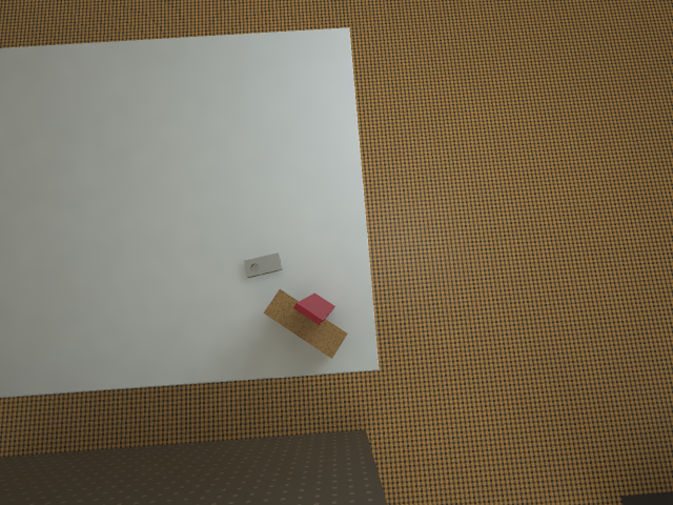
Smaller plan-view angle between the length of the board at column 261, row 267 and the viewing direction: 76 degrees
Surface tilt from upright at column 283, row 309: 90 degrees
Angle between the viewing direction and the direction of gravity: 11 degrees
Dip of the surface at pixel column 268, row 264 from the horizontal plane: 0 degrees
